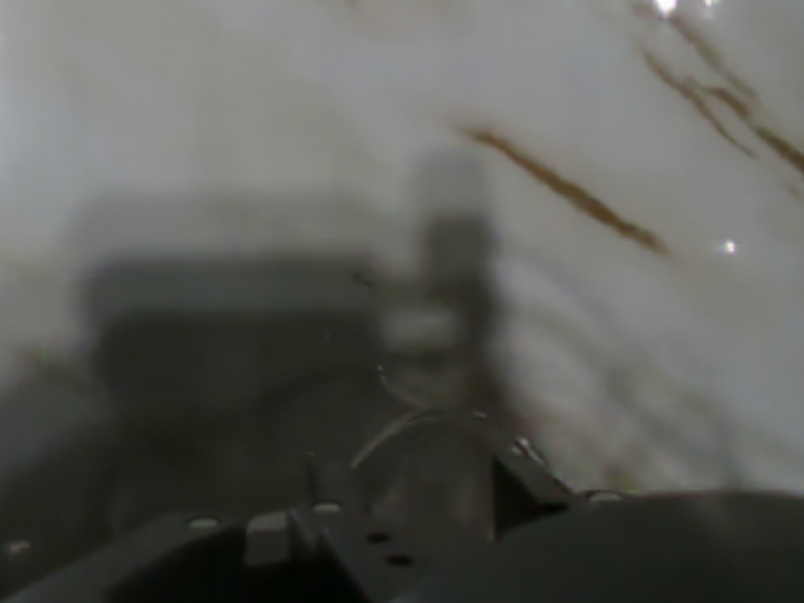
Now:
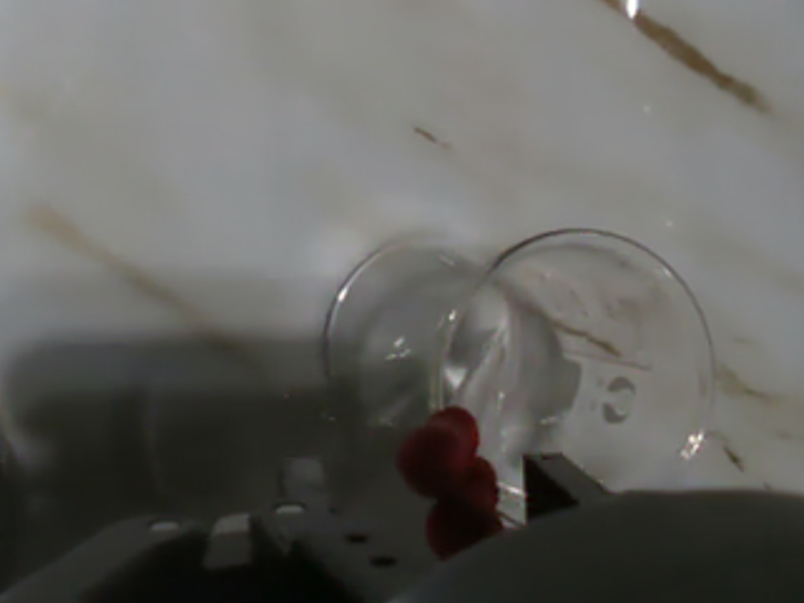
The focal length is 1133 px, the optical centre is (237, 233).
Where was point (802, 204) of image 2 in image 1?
[696, 336]
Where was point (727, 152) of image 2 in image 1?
[628, 291]
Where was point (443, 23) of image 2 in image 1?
[374, 185]
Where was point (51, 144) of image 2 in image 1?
[33, 293]
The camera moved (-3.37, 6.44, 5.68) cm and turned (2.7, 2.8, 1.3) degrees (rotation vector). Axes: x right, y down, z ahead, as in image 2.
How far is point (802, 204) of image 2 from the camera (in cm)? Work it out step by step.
In image 1: (696, 336)
Lens distortion: small
With the camera's turn undone = (696, 336) rotated by (-2.7, -2.8, -1.3) degrees = (638, 378)
Shift in y = 378 − 204 = 174 px
Pixels from centre = 378 − 233 = 145 px
Depth = (focal length × move down − pixels from centre × move ahead) / shift = (1133 × 6.44 − 145 × 5.68) / 174 = (7296.52 − 823.6) / 174 = 6472.92 / 174 = 37.2 cm
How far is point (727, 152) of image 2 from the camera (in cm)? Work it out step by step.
In image 1: (628, 291)
Lens distortion: small
With the camera's turn undone = (628, 291) rotated by (-2.7, -2.8, -1.3) degrees = (570, 335)
Shift in y = 335 − 152 = 183 px
Pixels from centre = 335 − 233 = 102 px
Depth = (focal length × move down − pixels from centre × move ahead) / shift = (1133 × 6.44 − 102 × 5.68) / 183 = (7296.52 − 579.36) / 183 = 6717.16 / 183 = 36.7 cm
